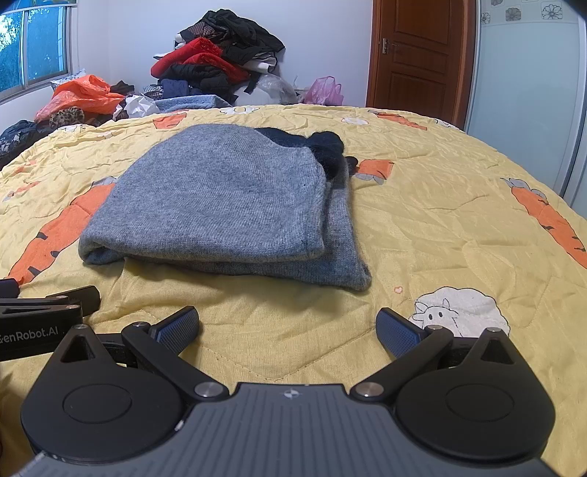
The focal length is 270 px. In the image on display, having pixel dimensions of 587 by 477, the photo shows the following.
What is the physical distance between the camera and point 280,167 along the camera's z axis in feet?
0.733

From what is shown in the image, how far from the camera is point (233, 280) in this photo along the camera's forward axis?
16.6cm

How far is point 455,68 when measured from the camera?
5.686 ft

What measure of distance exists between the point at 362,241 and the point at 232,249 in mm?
104

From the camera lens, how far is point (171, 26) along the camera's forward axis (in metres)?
1.759

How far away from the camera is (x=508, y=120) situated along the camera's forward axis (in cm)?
75.6

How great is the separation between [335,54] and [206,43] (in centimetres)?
111.6

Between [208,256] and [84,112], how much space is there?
3.708ft

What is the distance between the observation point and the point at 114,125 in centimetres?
63.2

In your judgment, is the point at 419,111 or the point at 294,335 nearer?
the point at 294,335

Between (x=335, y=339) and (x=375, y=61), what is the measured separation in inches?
96.46

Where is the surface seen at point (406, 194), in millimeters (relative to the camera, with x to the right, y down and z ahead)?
(125, -55, 272)

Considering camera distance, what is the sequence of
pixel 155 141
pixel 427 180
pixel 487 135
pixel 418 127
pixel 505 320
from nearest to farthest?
pixel 505 320 < pixel 427 180 < pixel 155 141 < pixel 418 127 < pixel 487 135

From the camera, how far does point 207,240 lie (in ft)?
0.496

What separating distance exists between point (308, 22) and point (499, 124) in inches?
71.36

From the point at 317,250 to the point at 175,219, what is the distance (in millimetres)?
95

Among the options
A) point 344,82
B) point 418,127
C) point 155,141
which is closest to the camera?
point 155,141

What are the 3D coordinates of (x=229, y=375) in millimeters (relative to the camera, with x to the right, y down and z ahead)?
(-29, 63, 120)

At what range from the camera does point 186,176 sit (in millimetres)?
219

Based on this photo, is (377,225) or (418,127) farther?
(418,127)

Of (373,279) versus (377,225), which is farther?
(377,225)

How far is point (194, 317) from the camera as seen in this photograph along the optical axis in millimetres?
133

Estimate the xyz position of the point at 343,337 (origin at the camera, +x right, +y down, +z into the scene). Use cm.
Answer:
(2.9, 5.0, 14.1)
